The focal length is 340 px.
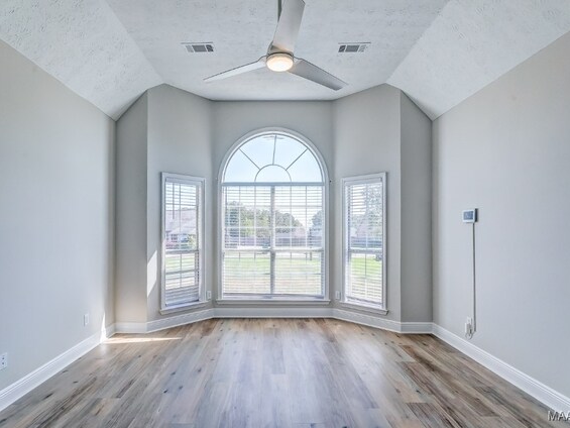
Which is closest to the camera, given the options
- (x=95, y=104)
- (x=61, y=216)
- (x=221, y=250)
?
(x=61, y=216)

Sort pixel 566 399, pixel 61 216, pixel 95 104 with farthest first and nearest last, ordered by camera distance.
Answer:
1. pixel 95 104
2. pixel 61 216
3. pixel 566 399

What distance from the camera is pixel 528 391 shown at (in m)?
2.74

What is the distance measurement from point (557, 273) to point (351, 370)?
1.89 meters

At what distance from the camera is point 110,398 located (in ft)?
8.92

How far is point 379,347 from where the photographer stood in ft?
12.4

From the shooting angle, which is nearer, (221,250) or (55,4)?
(55,4)

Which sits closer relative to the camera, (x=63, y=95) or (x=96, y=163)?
(x=63, y=95)

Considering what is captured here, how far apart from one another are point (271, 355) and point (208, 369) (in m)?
0.68

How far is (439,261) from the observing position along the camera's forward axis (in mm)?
4215

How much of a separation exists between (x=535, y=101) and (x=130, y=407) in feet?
13.3

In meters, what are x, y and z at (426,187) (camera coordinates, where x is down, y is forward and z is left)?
(-0.35, 4.39, -1.86)

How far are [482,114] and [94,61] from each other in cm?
395

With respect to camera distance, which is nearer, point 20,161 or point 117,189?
point 20,161

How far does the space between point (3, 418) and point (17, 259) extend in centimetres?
115

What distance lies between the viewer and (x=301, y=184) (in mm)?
5071

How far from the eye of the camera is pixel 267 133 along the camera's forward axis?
5086 mm

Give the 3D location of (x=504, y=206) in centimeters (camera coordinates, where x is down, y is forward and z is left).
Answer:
(-7, 307, -203)

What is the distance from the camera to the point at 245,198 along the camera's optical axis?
5095 mm

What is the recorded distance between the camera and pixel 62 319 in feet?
10.9

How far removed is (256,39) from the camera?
3.43m

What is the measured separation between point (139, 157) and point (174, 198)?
2.20 ft

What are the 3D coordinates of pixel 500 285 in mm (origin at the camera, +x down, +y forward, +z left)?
(669, 3124, -2029)
